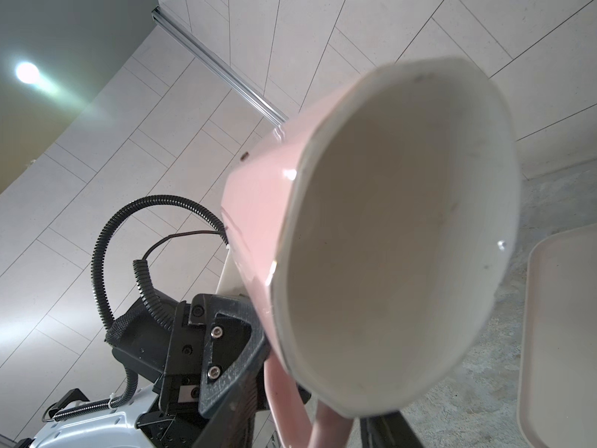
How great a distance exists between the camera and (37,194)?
0.68 meters

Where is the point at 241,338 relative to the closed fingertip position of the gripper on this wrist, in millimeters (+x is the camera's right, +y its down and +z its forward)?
(-44, 20, 82)

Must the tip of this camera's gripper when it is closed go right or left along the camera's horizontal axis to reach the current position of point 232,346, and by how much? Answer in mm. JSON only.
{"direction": "left", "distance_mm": 49}

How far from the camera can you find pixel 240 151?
0.81 metres

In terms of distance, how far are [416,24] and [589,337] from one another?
45.7 centimetres

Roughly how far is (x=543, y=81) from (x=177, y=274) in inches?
33.80

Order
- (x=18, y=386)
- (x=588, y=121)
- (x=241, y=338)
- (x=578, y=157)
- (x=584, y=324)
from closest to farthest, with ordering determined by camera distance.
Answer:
(x=241, y=338) → (x=584, y=324) → (x=588, y=121) → (x=578, y=157) → (x=18, y=386)

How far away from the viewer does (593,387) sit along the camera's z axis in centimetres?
23.7

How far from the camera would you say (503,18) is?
341 mm

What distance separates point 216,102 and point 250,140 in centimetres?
14.4

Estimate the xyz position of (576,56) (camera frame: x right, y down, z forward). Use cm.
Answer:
(36.3, -20.2, 32.6)

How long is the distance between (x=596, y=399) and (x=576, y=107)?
361mm

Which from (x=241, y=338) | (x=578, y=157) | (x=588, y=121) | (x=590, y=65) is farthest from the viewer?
(x=578, y=157)

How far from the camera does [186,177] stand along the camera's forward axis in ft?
2.51

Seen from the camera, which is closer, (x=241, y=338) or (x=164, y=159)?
(x=241, y=338)

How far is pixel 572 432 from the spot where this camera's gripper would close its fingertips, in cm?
33.4

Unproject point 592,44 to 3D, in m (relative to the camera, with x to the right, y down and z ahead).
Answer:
(0.365, -0.207, 0.310)

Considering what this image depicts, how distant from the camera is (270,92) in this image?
0.75m

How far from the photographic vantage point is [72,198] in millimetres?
692

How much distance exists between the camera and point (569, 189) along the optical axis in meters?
0.39

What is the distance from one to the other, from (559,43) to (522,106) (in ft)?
0.28

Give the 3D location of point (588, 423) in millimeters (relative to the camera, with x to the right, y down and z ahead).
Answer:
(285, 181, 225)

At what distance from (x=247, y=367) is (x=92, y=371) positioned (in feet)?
2.57

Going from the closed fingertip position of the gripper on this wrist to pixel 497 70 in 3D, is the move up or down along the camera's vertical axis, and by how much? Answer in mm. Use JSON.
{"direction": "up", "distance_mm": 273}

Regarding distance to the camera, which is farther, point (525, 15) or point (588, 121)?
point (588, 121)

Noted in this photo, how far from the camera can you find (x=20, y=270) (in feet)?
2.12

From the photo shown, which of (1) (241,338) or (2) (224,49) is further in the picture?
(2) (224,49)
